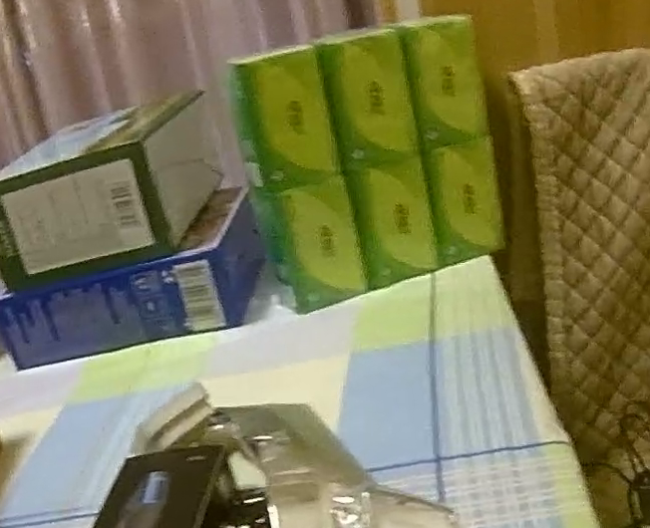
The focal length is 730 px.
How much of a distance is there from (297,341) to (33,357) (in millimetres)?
318

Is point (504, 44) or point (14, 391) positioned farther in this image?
point (504, 44)

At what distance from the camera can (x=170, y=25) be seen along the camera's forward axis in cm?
167.9

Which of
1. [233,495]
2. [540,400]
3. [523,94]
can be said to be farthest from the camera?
[523,94]

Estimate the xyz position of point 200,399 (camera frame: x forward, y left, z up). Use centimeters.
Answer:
(55.6, 9.5, -10.1)

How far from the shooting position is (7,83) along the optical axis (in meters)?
1.672

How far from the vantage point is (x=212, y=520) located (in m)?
0.445

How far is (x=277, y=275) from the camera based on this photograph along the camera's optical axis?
777 mm

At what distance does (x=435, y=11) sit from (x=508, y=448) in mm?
535

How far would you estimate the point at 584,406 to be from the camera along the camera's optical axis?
88.2cm

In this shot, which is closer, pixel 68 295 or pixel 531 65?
pixel 68 295

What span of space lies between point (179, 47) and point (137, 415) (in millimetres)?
1251

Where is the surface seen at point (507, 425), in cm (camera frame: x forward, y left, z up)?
(52.4, -13.4, -11.7)

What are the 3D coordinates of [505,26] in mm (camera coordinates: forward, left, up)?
(824, -199, 284)

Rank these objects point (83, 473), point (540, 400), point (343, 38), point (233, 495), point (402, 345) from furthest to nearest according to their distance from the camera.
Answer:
point (343, 38) > point (402, 345) > point (83, 473) > point (540, 400) > point (233, 495)

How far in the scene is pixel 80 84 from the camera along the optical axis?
1717 millimetres

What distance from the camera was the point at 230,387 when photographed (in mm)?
662

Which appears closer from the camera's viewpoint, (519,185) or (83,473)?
(83,473)

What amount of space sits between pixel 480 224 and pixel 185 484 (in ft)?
1.518

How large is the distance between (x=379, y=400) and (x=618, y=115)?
0.459 meters

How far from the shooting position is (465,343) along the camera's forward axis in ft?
2.121

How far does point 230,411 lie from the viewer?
1.746ft

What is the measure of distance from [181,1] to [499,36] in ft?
3.445
